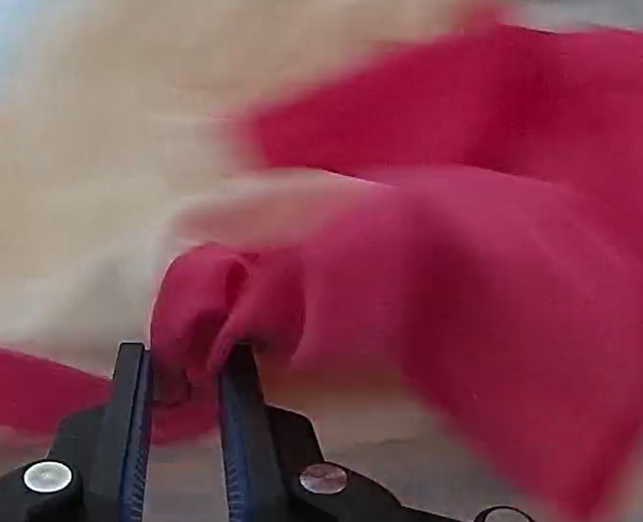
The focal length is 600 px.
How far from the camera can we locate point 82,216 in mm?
317

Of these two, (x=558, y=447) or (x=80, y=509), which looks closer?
(x=80, y=509)

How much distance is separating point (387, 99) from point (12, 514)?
18.9cm

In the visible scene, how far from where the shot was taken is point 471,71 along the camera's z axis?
212mm

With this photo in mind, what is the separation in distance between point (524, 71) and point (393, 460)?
0.146 metres

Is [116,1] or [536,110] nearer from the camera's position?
[536,110]

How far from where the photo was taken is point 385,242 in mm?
142

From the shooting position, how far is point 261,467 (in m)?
0.087

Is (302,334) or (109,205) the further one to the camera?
(109,205)

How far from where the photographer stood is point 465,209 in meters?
0.156

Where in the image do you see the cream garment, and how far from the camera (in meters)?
(280, 12), 0.286 meters

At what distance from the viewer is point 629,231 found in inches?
6.59

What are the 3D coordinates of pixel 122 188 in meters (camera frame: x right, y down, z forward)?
(-0.105, -0.038, 0.306)

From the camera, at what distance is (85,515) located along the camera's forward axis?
73 mm

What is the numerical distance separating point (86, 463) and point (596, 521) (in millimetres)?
146

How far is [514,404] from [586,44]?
0.423ft

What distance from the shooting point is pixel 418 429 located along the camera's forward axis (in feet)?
0.637

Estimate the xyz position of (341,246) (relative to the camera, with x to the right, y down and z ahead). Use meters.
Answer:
(0.005, -0.003, 0.139)
